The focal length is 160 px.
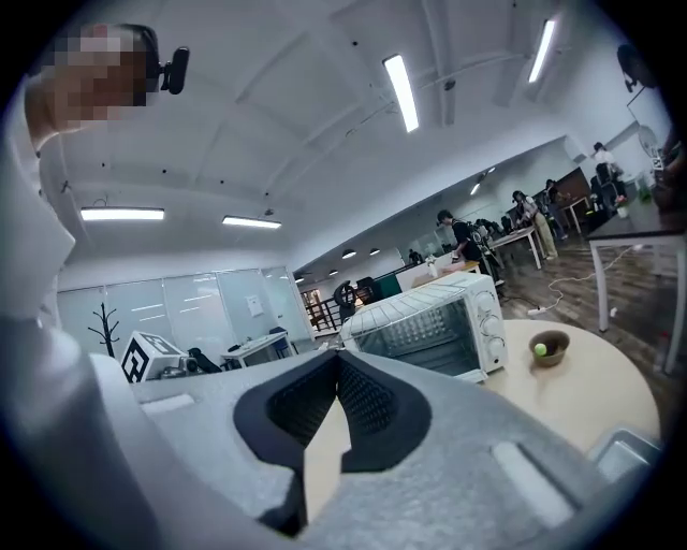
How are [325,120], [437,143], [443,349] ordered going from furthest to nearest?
[437,143]
[325,120]
[443,349]

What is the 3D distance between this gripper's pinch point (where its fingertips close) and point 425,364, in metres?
0.54

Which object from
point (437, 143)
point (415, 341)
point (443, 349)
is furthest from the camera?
point (437, 143)

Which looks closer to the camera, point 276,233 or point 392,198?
point 392,198

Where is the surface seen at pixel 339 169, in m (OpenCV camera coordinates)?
(-0.030, -2.341, 3.366)

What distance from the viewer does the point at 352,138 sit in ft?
8.72

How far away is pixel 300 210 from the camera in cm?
422.9

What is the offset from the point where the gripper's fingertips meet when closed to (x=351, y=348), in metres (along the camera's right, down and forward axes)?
(0.037, 0.169, 0.336)

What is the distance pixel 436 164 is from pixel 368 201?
164.4 centimetres

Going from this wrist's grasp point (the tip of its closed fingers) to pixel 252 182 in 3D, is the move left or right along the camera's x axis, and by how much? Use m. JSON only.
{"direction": "left", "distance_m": 1.790}

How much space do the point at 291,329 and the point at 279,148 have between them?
400.2 centimetres

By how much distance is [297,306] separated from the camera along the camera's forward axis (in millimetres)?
4425

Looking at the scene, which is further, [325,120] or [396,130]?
[396,130]

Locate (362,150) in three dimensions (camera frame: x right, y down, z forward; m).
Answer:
(0.456, -2.596, 3.021)

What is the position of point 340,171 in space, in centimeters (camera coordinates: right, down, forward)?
(-0.6, -233.3, 344.1)

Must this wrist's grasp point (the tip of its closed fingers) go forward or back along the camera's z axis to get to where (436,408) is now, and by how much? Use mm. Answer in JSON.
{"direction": "back", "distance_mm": 69}

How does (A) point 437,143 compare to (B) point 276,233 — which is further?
(B) point 276,233

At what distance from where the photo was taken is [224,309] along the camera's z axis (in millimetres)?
2935

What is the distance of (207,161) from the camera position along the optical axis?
1948mm

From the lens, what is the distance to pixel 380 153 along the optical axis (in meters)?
3.09

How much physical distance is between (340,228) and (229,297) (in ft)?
9.89

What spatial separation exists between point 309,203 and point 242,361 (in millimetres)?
3863

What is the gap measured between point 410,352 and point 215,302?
144.73 inches

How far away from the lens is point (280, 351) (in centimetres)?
288.6

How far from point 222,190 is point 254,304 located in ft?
8.42

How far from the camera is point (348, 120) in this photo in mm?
2305

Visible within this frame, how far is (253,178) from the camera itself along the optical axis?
9.122 ft
